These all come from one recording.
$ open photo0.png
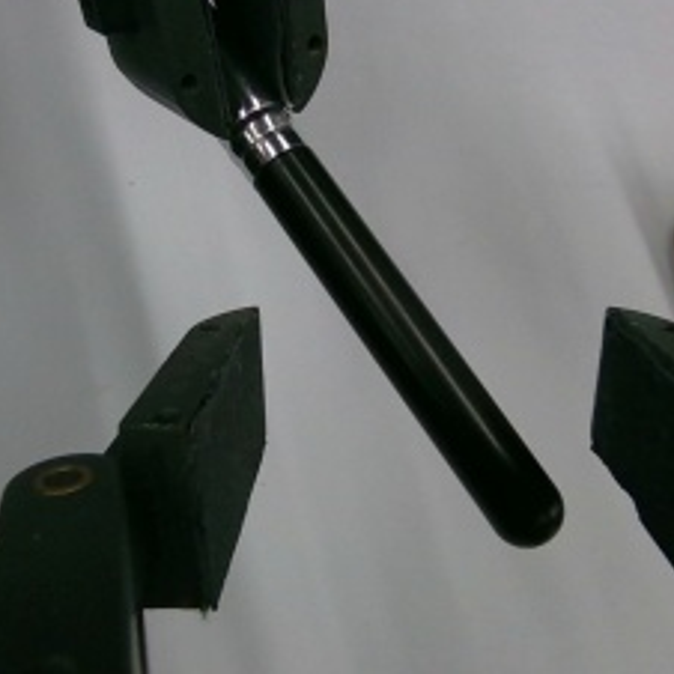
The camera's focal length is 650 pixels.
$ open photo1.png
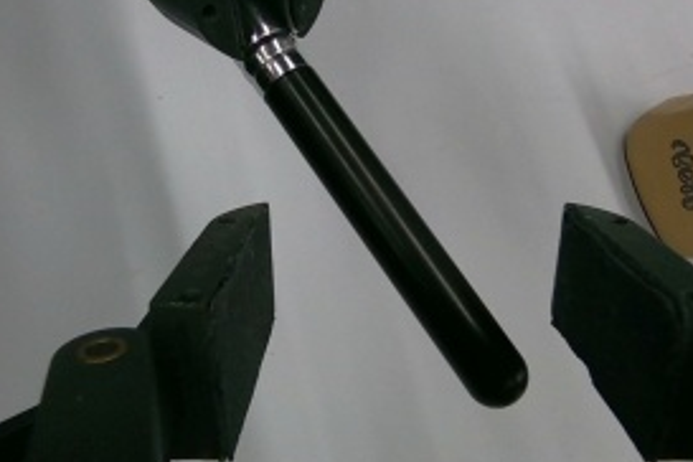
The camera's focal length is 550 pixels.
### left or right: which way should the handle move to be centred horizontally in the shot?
left

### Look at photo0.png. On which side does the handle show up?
right

